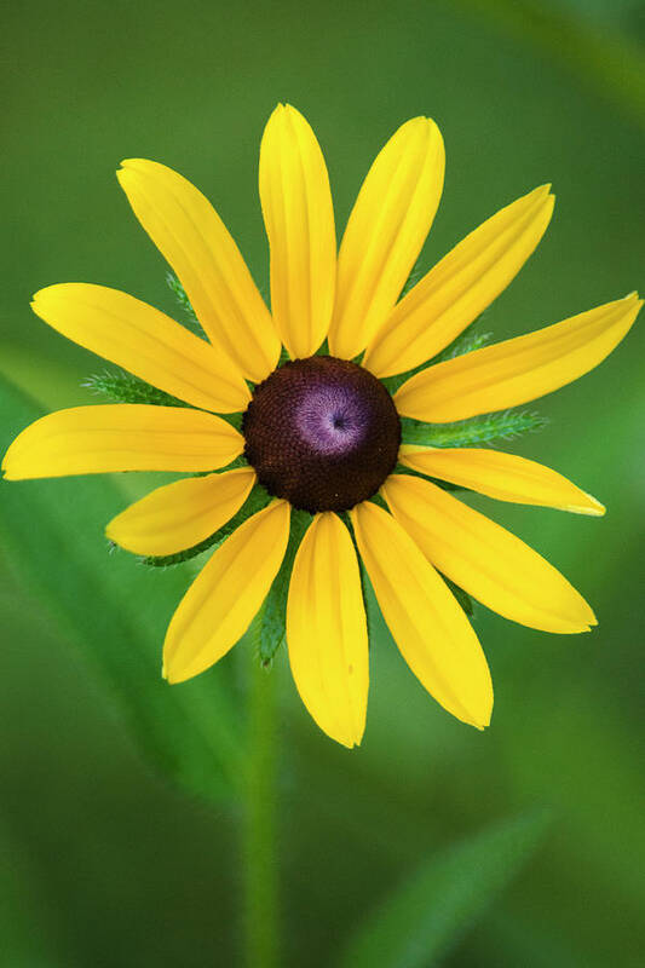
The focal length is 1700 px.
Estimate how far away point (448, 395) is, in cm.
17.6
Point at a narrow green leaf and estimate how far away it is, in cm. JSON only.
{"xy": [472, 430], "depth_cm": 17.7}
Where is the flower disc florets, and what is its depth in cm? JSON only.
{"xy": [322, 433], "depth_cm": 17.6}
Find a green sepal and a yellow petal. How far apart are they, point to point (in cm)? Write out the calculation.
Green sepal: pixel (278, 595), depth ≈ 17.3 cm
Yellow petal: pixel (299, 230), depth ≈ 17.3 cm
Offset across the image ≈ 3.7 cm
Depth offset = 17.3 − 17.3 = 0.0 cm
Total distance = √(offset across the image² + depth offset²) = √(3.7² + 0.0²) = 3.7 cm
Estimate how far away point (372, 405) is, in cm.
17.6
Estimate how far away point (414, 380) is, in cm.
17.7
